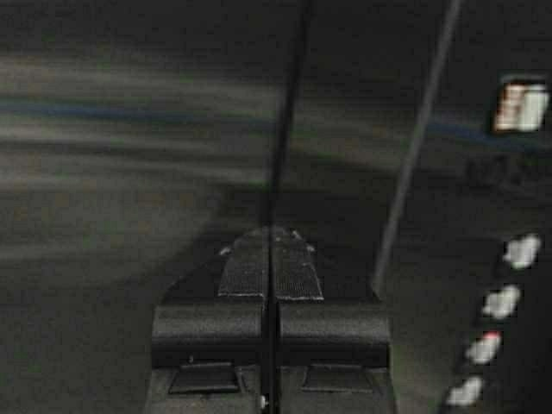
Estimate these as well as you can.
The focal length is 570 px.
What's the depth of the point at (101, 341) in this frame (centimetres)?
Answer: 26.2 cm
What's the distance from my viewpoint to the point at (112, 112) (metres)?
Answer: 0.223 m
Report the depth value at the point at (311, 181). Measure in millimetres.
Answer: 256 mm
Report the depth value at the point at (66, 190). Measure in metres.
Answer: 0.225 m
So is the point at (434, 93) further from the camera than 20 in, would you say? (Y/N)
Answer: N
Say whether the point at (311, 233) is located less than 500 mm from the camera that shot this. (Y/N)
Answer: Y
